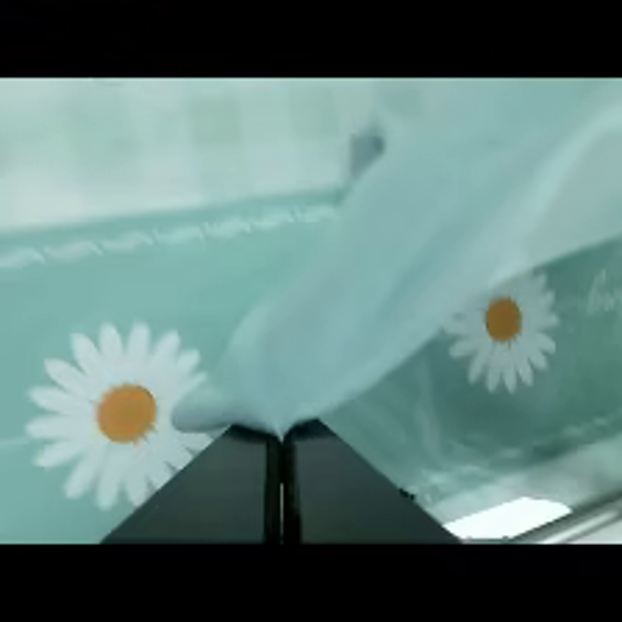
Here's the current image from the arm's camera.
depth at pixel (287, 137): 19.2 inches
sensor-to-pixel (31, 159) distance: 16.4 inches
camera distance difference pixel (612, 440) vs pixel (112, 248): 6.5 inches
